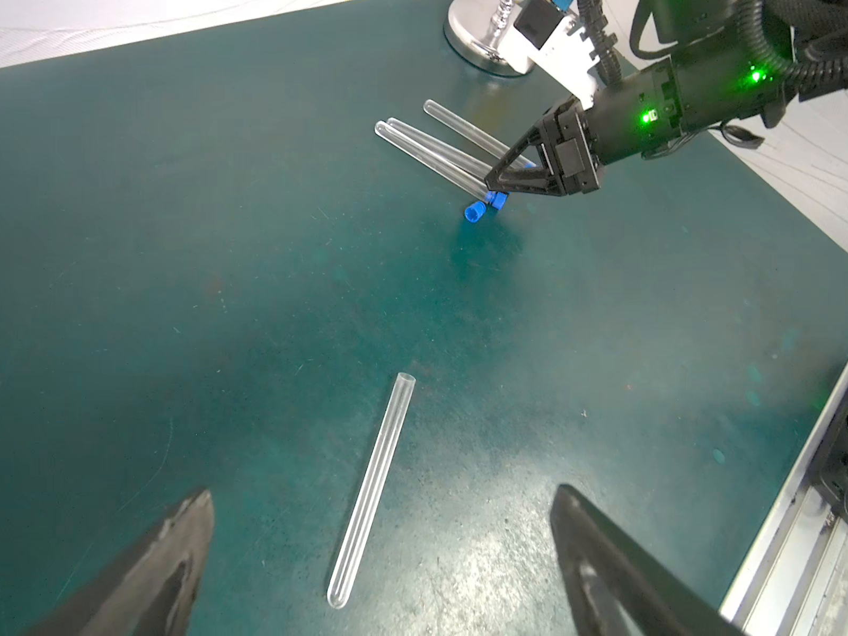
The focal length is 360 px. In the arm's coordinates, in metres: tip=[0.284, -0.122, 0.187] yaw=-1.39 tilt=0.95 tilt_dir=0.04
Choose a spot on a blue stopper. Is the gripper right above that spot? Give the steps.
Blue stopper: at (473, 213)
Spot straight below the gripper: (332, 501)
Error right in the picture ≈ 0.135 m
Error up in the picture ≈ 0.255 m
Picture right, in the arm's axes = (cos(yaw), sin(yaw)) = (cos(-1.39), sin(-1.39)) = (0.180, -0.984)
Picture up, in the arm's axes = (-sin(yaw), cos(yaw)) = (0.984, 0.180)
Move = error right × picture right + error up × picture up = 0.135 × (0.180, -0.984) + 0.255 × (0.984, 0.180) = (0.275, -0.087) m
Goal = tip + move = (0.284, -0.122) + (0.275, -0.087) = (0.559, -0.209) m
Distance to move = √(0.275² + (-0.087)²) = 0.288 m
Lined up (within 0.02 m)? 0.288 ≥ 0.02, so no
